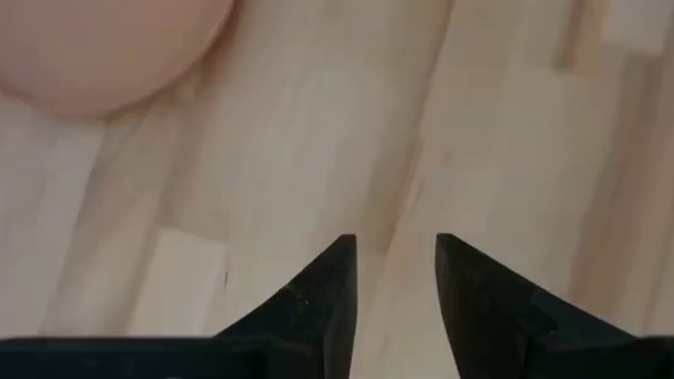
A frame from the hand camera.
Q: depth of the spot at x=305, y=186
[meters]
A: 0.25
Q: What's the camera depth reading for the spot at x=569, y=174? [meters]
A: 0.24
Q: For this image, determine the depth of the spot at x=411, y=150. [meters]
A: 0.25
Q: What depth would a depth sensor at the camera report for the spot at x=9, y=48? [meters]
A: 0.27
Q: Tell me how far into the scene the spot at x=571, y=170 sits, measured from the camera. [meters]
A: 0.24
